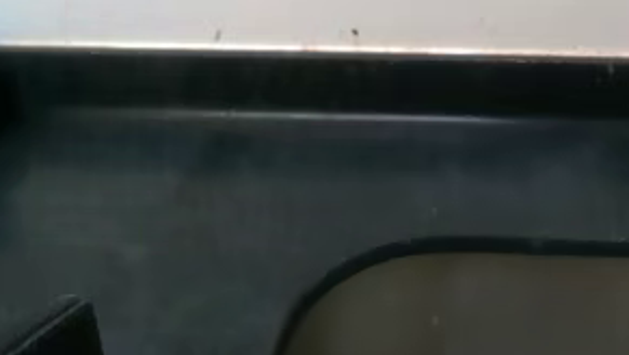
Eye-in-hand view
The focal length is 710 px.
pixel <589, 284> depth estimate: 37 cm
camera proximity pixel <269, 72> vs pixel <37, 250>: pixel <37, 250>
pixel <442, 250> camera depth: 39 cm
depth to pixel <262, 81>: 52 cm
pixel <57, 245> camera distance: 42 cm
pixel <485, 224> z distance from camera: 39 cm
